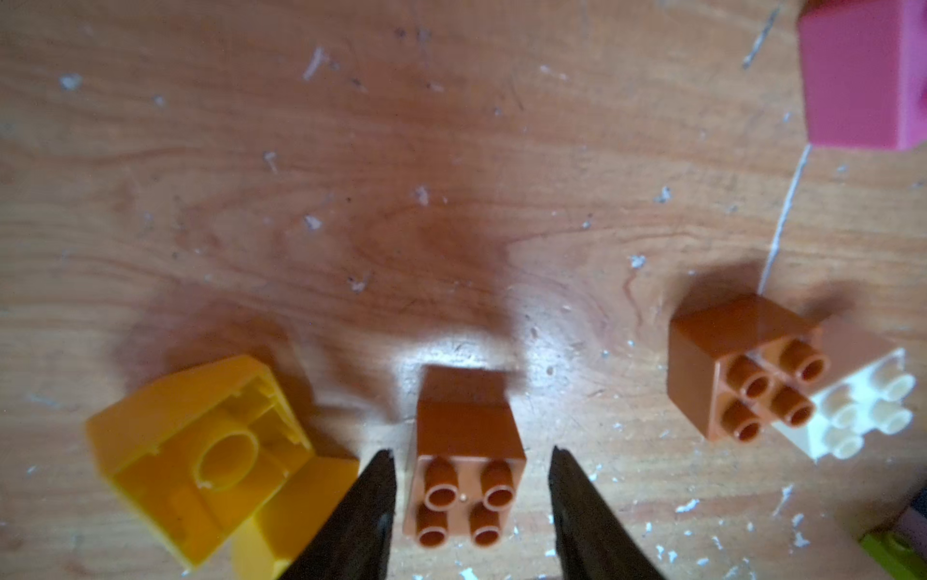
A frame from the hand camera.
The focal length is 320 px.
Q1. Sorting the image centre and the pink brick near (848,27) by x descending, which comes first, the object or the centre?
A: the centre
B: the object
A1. B

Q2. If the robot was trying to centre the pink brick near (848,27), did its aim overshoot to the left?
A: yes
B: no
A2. A

